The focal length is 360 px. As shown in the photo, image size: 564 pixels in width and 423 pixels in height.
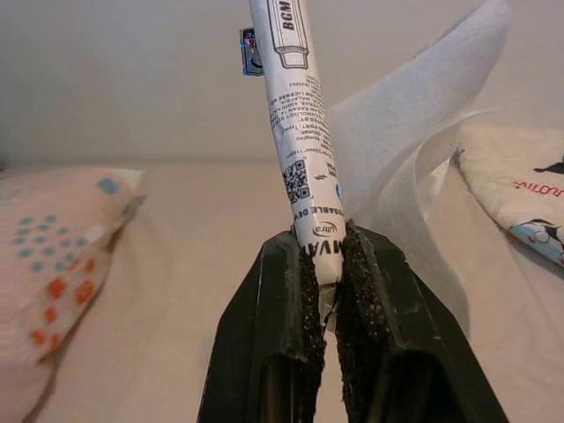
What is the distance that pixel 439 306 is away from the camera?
66 mm

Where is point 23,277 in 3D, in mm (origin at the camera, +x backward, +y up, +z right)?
(-460, -89, -334)

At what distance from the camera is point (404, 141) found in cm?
12.0

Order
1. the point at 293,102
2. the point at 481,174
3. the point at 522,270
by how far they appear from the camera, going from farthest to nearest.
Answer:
1. the point at 481,174
2. the point at 522,270
3. the point at 293,102

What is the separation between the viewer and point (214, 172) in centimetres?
93.4

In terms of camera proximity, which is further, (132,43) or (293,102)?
(132,43)

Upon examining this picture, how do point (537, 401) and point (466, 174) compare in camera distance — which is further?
point (466, 174)

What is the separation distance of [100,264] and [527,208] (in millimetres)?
784

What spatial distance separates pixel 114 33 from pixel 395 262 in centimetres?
96.6

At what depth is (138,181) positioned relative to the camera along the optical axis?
76.9 cm

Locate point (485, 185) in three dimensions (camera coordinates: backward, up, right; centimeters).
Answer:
(-78.9, 5.0, 45.0)

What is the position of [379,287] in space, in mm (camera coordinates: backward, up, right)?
(-67, -15, 18)

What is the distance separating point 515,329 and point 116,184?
2.397ft

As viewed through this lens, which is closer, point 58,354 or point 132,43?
point 58,354

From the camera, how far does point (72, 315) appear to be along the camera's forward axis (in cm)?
51.7

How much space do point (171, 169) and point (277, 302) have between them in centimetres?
94.3

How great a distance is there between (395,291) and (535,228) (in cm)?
68.6

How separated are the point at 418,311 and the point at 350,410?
0.092 ft

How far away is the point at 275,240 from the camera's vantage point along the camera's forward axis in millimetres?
85

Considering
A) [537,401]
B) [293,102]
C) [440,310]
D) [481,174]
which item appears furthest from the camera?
[481,174]

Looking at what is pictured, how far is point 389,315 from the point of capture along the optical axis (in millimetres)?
62

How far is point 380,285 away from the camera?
0.222 feet

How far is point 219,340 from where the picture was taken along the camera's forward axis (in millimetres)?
63
